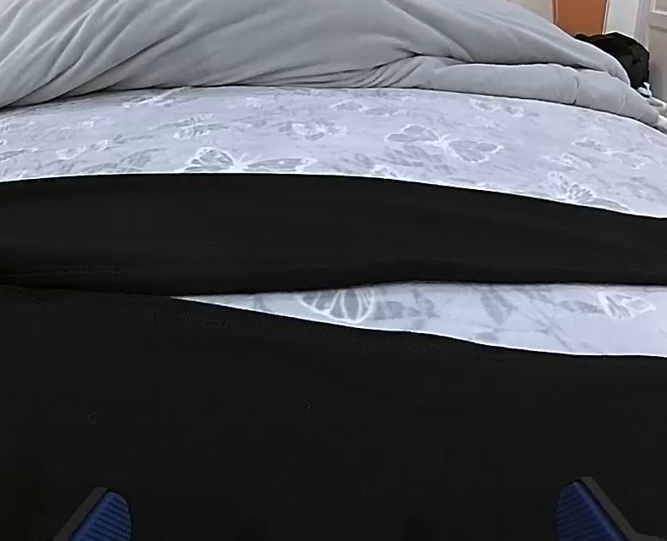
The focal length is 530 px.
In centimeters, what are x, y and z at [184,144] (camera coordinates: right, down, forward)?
(-16.6, -14.5, 56.4)

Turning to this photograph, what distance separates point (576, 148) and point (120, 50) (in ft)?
2.47

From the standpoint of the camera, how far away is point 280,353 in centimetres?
24.0

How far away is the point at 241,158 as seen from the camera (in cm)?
51.8

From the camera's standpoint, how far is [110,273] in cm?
28.9

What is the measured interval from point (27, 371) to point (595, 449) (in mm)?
262

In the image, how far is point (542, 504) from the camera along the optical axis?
172mm

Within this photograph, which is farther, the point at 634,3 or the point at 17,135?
the point at 634,3

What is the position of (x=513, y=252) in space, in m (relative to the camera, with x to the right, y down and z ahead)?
(0.121, -0.014, 0.339)

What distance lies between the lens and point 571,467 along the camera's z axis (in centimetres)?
18.8

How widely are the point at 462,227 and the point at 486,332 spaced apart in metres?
0.11

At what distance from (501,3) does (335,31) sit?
61.9 centimetres

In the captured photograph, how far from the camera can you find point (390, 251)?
0.32m

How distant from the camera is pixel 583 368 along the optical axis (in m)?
0.24

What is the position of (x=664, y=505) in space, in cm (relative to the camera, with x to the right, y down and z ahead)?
(13.8, 9.4, 17.0)

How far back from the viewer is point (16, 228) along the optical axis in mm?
321

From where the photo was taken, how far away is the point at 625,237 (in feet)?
1.25

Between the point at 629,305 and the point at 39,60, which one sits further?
the point at 39,60

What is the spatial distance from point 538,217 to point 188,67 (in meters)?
0.70

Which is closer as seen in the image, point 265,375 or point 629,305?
point 265,375

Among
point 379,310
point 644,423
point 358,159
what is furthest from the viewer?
point 358,159

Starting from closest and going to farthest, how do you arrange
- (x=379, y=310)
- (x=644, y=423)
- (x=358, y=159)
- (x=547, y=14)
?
(x=644, y=423) < (x=379, y=310) < (x=358, y=159) < (x=547, y=14)

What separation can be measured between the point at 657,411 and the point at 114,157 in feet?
1.78
